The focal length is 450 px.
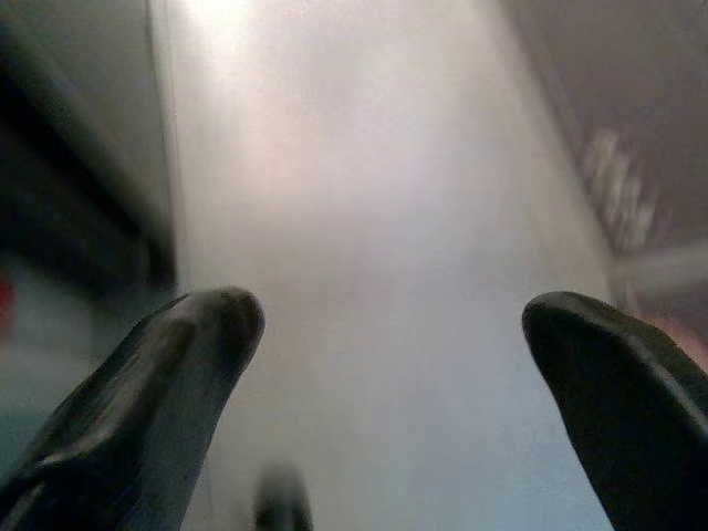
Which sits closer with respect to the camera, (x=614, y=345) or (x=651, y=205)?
(x=614, y=345)

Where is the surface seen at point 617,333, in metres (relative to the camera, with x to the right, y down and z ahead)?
(0.045, 0.012, 0.075)

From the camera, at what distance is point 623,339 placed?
7.3 cm

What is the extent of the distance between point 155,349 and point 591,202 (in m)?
0.891

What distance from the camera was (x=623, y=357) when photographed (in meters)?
0.072

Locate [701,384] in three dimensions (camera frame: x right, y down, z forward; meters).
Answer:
(0.050, 0.017, 0.063)

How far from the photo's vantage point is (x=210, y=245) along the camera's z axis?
2.450ft

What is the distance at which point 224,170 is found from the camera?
79.8cm

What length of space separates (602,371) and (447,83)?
0.911 meters

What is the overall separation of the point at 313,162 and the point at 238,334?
2.454 ft

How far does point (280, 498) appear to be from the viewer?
0.607 meters

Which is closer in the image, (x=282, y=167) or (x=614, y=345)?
(x=614, y=345)

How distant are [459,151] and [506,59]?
26.3 centimetres

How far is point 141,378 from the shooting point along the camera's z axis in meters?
0.062

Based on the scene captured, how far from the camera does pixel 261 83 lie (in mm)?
865

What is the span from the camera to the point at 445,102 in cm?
87.5

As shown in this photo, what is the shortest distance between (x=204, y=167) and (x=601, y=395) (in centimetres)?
81.0

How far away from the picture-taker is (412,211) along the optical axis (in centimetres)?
78.8

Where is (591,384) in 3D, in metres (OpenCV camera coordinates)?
(0.043, 0.022, 0.080)

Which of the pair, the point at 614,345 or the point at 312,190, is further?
the point at 312,190

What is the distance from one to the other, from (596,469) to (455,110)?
2.867ft
